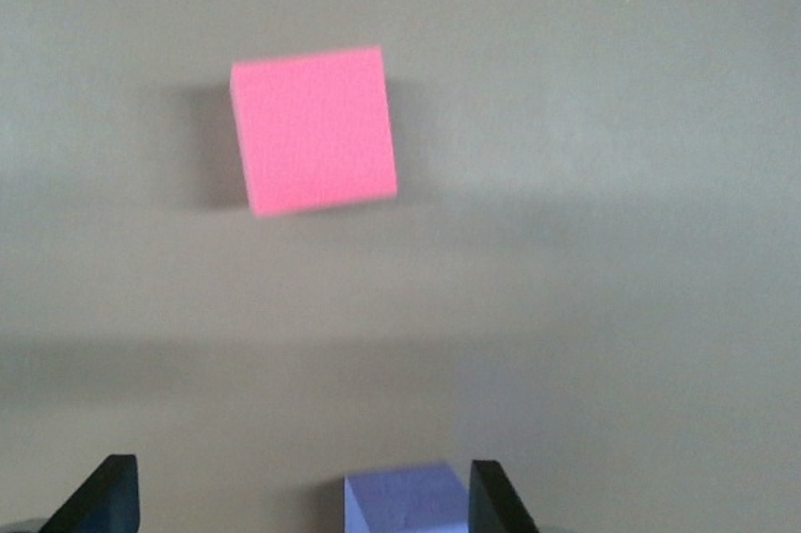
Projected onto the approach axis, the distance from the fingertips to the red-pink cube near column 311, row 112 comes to 6.9 cm.
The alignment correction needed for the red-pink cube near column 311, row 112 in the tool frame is 0.1 cm left and 12.1 cm up.
